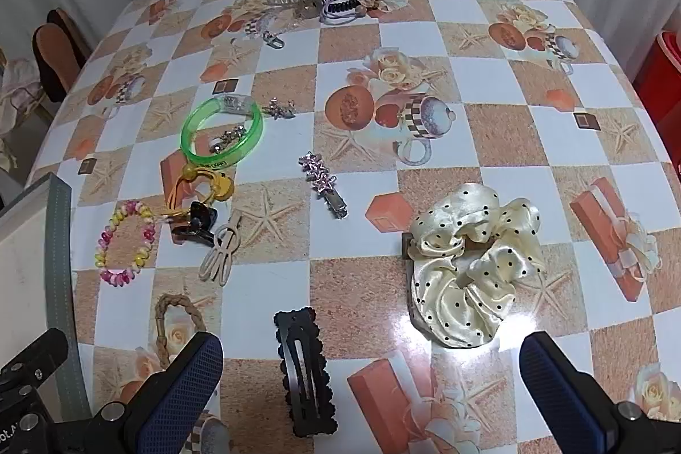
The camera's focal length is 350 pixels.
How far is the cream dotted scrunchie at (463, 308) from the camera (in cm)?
21.3
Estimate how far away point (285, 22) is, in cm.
35.0
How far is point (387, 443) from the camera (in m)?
0.189
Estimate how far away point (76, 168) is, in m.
0.286
